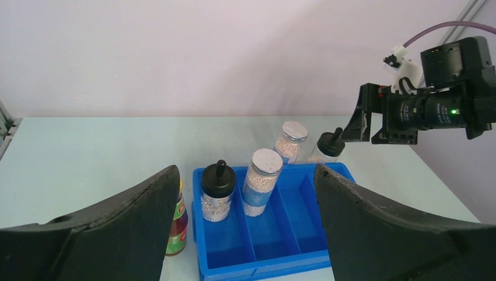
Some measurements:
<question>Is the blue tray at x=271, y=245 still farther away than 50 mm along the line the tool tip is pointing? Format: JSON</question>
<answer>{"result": true}</answer>
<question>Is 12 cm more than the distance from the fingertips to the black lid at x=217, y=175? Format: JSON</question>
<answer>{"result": false}</answer>
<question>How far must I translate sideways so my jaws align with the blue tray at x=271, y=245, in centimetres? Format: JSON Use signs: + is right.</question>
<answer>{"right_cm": 4.4}</answer>
